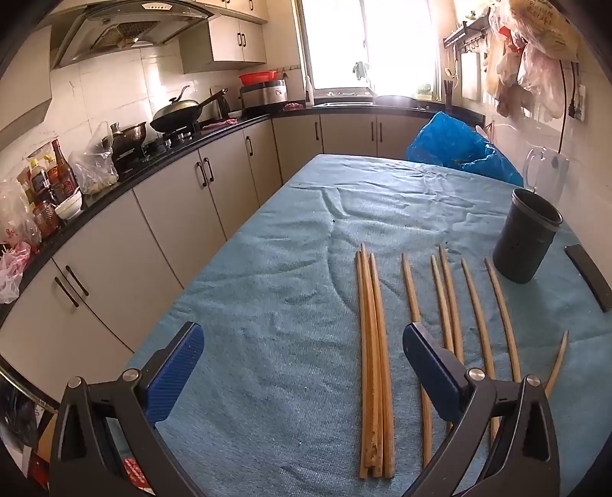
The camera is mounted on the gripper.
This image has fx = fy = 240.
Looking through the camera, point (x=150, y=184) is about 729 mm away.
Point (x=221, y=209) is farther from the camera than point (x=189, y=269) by 165 mm.
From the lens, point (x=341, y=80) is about 1620 mm away.
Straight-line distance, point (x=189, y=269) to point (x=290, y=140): 1110 mm.
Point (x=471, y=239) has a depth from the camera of 285 mm.
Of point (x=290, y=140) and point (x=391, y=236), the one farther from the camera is point (x=290, y=140).
